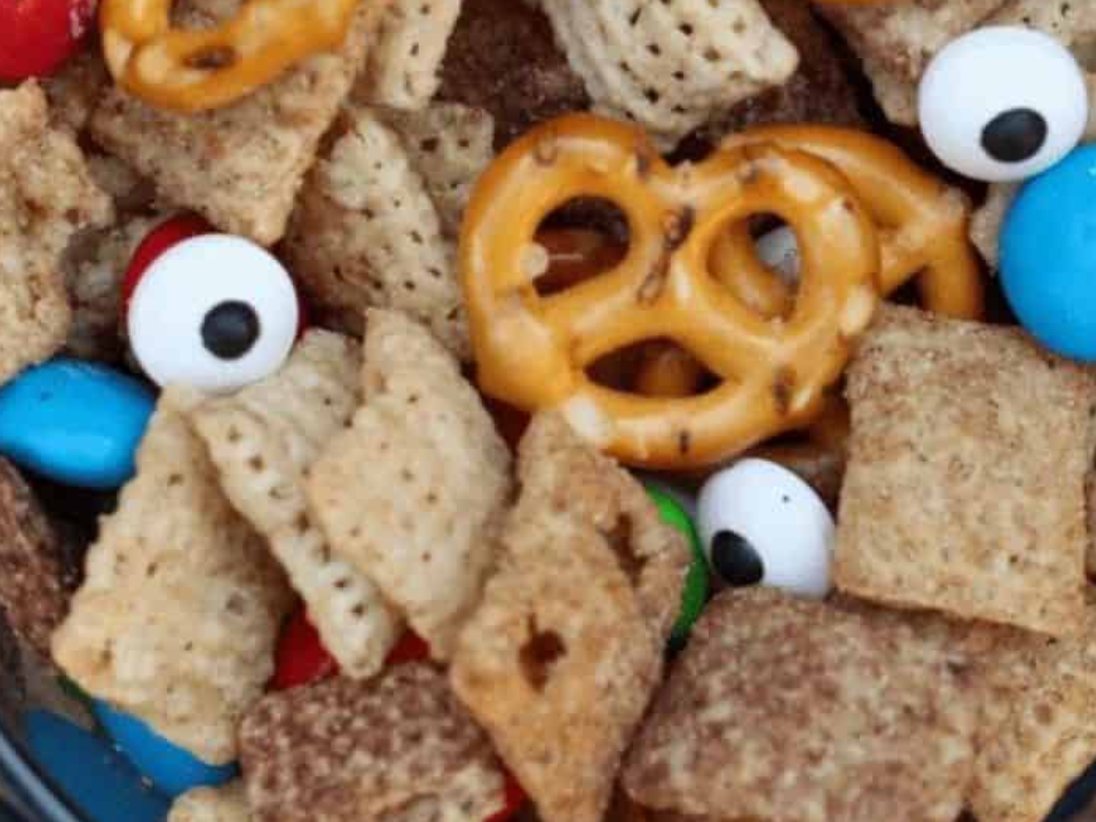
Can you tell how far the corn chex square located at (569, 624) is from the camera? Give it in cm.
24.4 cm or so.
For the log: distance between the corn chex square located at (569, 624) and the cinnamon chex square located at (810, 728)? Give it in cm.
~1.6 cm
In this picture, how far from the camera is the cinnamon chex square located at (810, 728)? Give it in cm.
Estimated at 24.8 cm.
